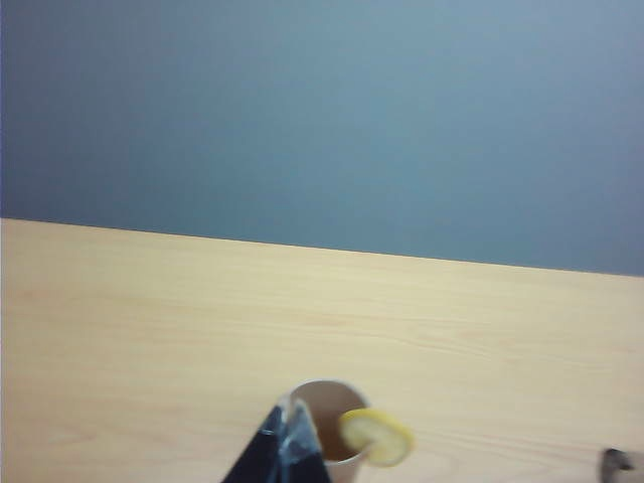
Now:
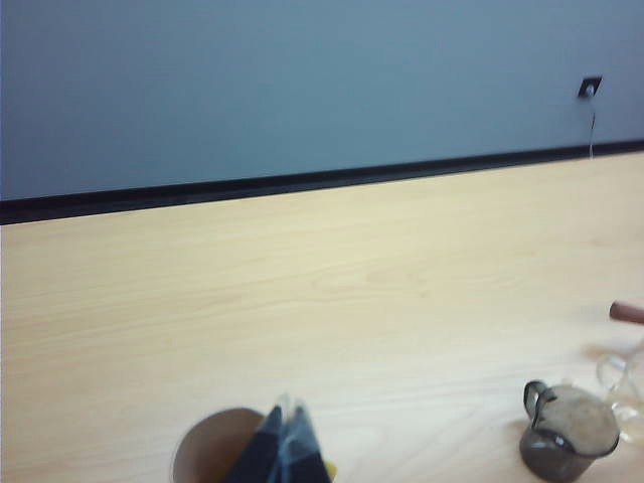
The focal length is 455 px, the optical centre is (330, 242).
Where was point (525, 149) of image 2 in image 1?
out of view
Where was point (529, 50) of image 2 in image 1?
out of view
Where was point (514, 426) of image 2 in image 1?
out of view
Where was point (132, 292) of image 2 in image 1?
[257, 299]
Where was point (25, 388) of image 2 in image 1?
[164, 347]
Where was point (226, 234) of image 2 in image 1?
[339, 275]
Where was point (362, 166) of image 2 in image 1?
hidden
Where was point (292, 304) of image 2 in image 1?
[386, 339]
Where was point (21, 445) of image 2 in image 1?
[152, 385]
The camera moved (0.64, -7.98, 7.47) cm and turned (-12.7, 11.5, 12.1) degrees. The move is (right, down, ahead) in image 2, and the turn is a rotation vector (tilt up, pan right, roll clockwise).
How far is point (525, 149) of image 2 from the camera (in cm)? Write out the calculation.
Same point in image 1: out of view, so can't triangulate
Depth by eye ≈ 212.9 cm
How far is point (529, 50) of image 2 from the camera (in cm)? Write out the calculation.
Same point in image 1: out of view, so can't triangulate
Depth by eye ≈ 177.5 cm
